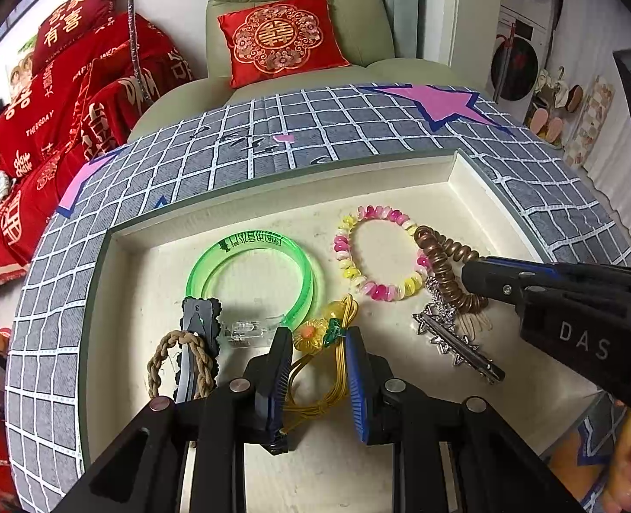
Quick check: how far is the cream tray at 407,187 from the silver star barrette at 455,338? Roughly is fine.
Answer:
13 cm
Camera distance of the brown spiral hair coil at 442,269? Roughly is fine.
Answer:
14 cm
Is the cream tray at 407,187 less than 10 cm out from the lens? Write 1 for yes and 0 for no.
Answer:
0
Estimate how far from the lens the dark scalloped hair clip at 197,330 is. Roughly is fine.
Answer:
12 cm
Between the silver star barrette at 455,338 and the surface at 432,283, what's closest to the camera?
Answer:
The silver star barrette at 455,338
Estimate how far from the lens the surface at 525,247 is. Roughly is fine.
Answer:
14 cm
